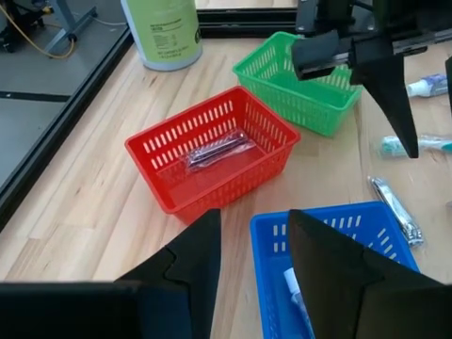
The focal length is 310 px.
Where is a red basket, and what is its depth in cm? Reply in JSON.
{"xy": [191, 128], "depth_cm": 35.4}
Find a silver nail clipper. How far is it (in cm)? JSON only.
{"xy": [411, 230], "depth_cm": 27.6}
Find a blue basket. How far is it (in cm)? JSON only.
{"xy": [363, 220], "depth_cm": 25.6}
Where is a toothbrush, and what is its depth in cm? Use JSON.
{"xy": [429, 142], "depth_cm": 34.7}
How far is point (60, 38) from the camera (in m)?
2.437
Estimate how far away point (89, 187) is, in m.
0.360
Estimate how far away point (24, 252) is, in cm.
31.3
